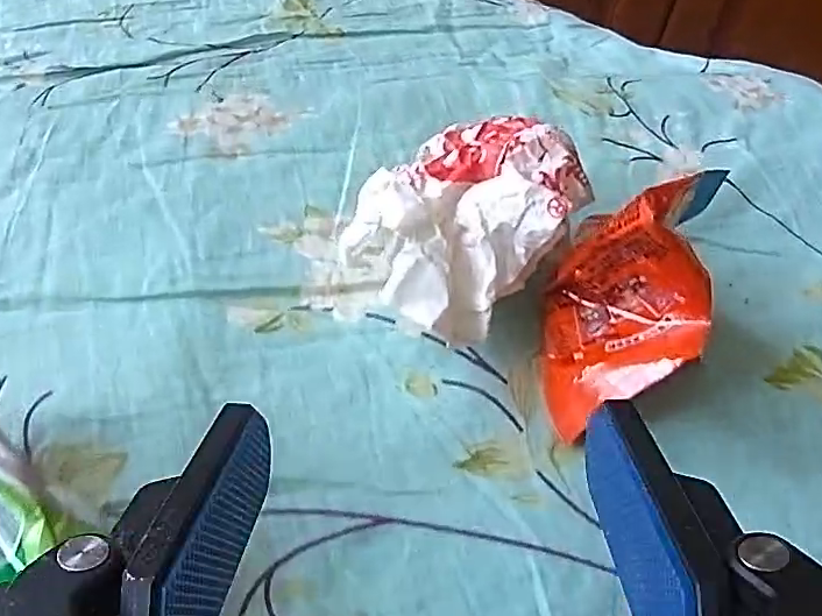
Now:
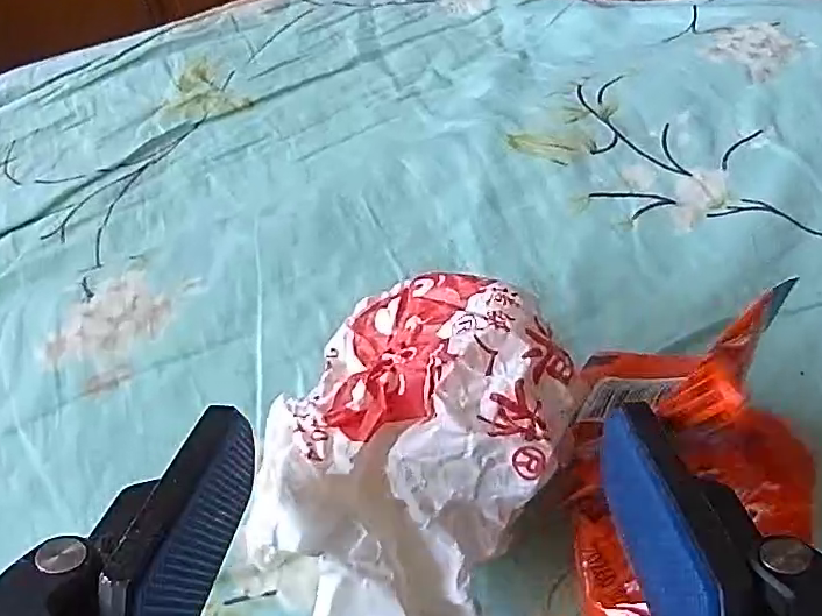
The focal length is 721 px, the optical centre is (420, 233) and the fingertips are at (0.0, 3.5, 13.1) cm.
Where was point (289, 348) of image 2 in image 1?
[372, 166]
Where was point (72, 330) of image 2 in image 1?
[204, 116]
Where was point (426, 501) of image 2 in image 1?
[484, 221]
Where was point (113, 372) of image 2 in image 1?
[233, 148]
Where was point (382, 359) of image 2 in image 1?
[470, 143]
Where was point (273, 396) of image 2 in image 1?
[367, 178]
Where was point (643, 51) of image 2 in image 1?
[660, 74]
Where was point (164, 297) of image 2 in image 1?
[282, 113]
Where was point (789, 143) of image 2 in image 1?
[754, 152]
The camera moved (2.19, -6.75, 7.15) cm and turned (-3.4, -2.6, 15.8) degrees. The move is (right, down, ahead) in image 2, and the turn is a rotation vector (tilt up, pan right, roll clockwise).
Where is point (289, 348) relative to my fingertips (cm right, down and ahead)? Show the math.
Same point in image 1: (372, 166)
Lens distortion: small
Corrected for the turn = (372, 166) rotated by (3.4, 2.6, -15.8) degrees = (382, 135)
Shift in y = 135 - 348 = -213 px
Pixels from centre = 135 - 233 = -98 px
Depth = (focal length * move down - pixels from centre * move ahead) / shift = (721 * (-6.75) - (-98) * 7.15) / (-213) = (-4866.75 - (-700.7)) / (-213) = -4166.05 / (-213) = 19.6 cm
Right of the camera = (x - centre x) * depth / focal length = (289 - 420) * 19.6 / 721 = -3.6 cm
Down from the camera = (y - centre y) * depth / focal length = (348 - 233) * 19.6 / 721 = 3.1 cm
From the fingertips = (right, down, depth) - fingertips = (-3.6, 3.1, 19.6) - (0.0, 3.5, 13.1) = (-3.6, -0.4, 6.5) cm
Between the fingers? no
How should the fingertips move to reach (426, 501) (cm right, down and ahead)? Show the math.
Same point in image 1: (484, 221)
Lens distortion: small
Corrected for the turn = (484, 221) rotated by (3.4, 2.6, -15.8) degrees = (505, 157)
Shift in y = 157 - 501 = -344 px
Pixels from centre = 157 - 233 = -76 px
Depth = (focal length * move down - pixels from centre * move ahead) / shift = (721 * (-6.75) - (-76) * 7.15) / (-344) = (-4866.75 - (-543.4)) / (-344) = -4323.35 / (-344) = 12.6 cm
Right of the camera: about 0.1 cm
Down from the camera: about 4.9 cm
From the fingertips = (right, down, depth) - fingertips = (0.1, 4.9, 12.6) - (0.0, 3.5, 13.1) = (0.1, 1.4, -0.5) cm
Between the fingers? maybe
